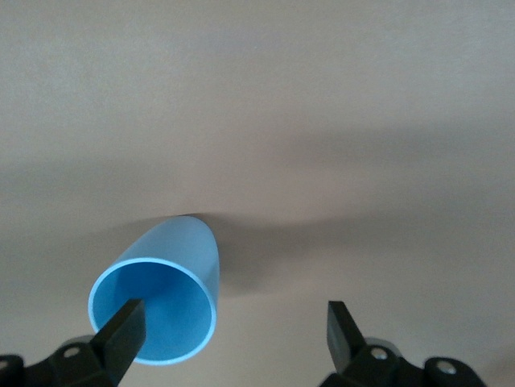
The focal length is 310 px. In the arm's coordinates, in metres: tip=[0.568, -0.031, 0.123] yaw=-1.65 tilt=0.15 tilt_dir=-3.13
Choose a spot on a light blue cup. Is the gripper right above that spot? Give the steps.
Light blue cup: at (179, 281)
Going straight down, the gripper lands at: (244, 223)
Error right in the picture ≈ -0.058 m
Error up in the picture ≈ -0.045 m
Picture right, in the arm's axes = (cos(yaw), sin(yaw)) = (cos(-1.65), sin(-1.65)) = (-0.079, -0.997)
Picture up, in the arm's axes = (-sin(yaw), cos(yaw)) = (0.997, -0.079)
Move = error right × picture right + error up × picture up = -0.058 × (-0.079, -0.997) + (-0.045) × (0.997, -0.079) = (-0.040, 0.061) m
Goal = tip + move = (0.568, -0.031) + (-0.040, 0.061) = (0.528, 0.030) m
Distance to move = √((-0.040)² + 0.061²) = 0.073 m
Lined up (within 0.02 m)? 0.073 ≥ 0.02, so no
